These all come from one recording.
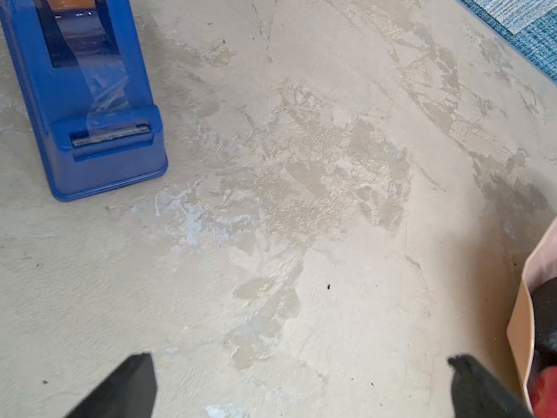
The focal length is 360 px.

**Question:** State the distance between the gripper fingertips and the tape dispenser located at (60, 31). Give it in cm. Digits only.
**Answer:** 18.1

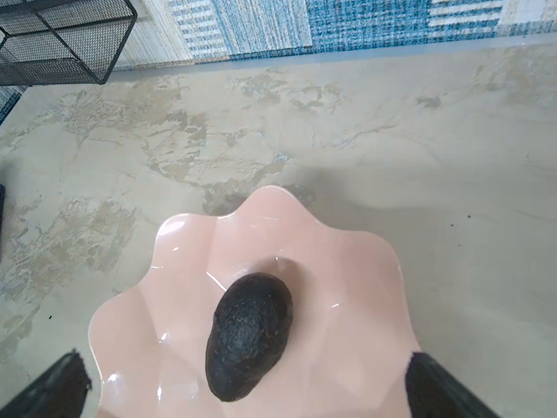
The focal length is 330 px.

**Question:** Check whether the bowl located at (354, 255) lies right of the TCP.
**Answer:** yes

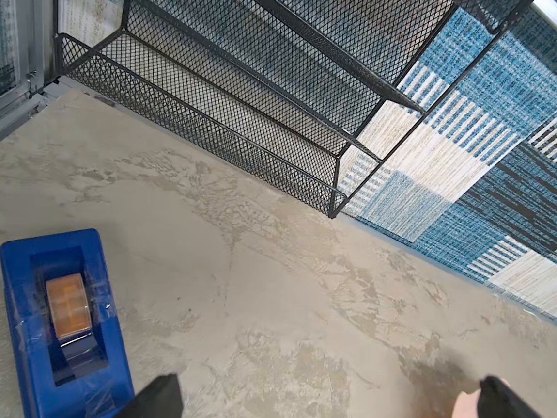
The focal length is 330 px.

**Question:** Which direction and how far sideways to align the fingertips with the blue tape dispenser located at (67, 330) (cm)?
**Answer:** left 17.4

